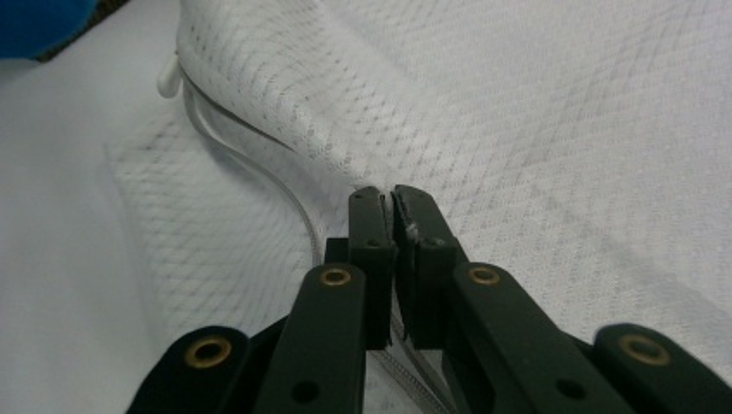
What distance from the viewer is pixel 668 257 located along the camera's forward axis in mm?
115

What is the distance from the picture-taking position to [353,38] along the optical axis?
0.178 meters

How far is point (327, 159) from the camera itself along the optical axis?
12.1 cm

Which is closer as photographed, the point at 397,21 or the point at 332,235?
the point at 332,235

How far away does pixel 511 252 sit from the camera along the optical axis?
0.125 meters

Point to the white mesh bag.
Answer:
(561, 130)

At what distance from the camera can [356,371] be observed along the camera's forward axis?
5.1 cm

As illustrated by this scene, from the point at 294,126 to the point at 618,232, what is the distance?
0.111m

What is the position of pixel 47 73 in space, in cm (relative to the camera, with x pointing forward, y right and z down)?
(22.2, -19.0, -8.0)

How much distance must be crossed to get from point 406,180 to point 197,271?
0.085 meters

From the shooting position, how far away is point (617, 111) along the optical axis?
0.450ft

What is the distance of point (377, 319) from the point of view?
0.079 meters

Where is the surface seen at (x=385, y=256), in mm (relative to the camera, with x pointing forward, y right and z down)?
(78, 4, 10)

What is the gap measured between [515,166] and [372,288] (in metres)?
0.086

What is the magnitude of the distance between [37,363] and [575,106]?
0.765 feet

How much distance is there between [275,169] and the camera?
14.5cm

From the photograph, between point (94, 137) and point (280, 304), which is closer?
point (280, 304)

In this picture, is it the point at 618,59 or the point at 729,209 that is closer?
the point at 729,209
